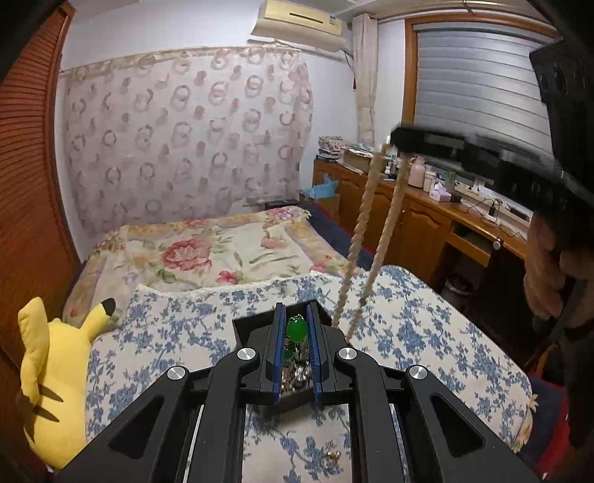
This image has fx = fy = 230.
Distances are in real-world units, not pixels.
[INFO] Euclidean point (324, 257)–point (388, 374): 0.99 m
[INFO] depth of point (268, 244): 1.15 m
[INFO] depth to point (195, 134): 1.59 m
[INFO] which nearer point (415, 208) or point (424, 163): point (415, 208)
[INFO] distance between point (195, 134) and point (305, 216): 1.19 m
